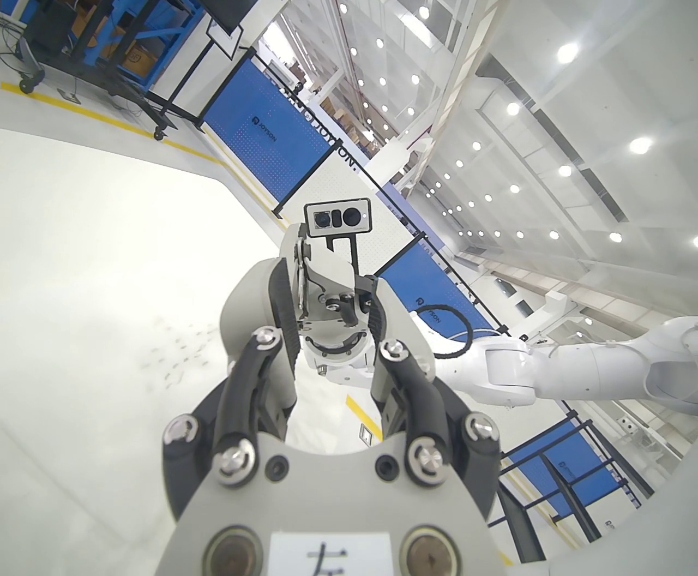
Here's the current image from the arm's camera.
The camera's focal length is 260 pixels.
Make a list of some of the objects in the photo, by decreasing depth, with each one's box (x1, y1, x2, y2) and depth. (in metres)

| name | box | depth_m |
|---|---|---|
| blue partition panel | [204, 60, 329, 201] | 3.089 |
| white partition panel | [282, 153, 412, 275] | 3.083 |
| blue partition panel | [509, 422, 618, 518] | 3.074 |
| blue partition panel | [381, 244, 492, 338] | 3.007 |
| round ceiling light | [557, 43, 579, 64] | 2.662 |
| cardboard box | [123, 45, 158, 77] | 2.155 |
| black monitor | [200, 0, 257, 35] | 1.875 |

